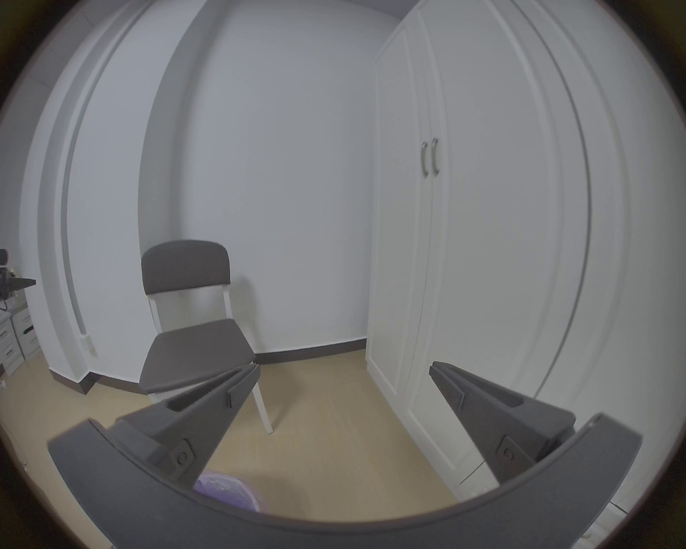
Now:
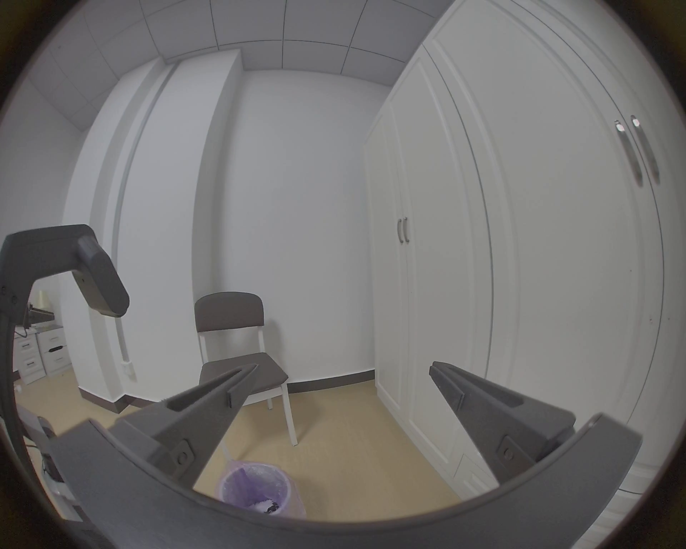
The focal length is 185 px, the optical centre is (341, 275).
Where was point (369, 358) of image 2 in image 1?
[360, 325]
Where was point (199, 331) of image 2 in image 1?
[149, 293]
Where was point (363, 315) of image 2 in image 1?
[356, 274]
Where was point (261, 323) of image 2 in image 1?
[226, 281]
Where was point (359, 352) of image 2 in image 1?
[348, 318]
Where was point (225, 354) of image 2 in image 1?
[187, 320]
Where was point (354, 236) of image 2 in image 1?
[352, 176]
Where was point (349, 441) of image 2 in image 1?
[334, 430]
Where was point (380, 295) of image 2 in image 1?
[382, 250]
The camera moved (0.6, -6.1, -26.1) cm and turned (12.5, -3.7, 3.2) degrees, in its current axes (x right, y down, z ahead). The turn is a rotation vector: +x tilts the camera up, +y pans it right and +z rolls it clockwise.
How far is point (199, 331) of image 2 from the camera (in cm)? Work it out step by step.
Match in image 1: (149, 293)
Lens distortion: too large to triangulate
Depth by eye ~ 81.6 cm
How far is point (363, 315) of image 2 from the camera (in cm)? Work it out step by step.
Match in image 1: (356, 274)
Lens distortion: small
Corrected for the turn = (356, 274) rotated by (-12.5, 3.7, -3.2) degrees = (370, 314)
Disparity in x = 370 - 363 = 7 px, too small to triangulate
Depth by eye ~ 136.7 cm
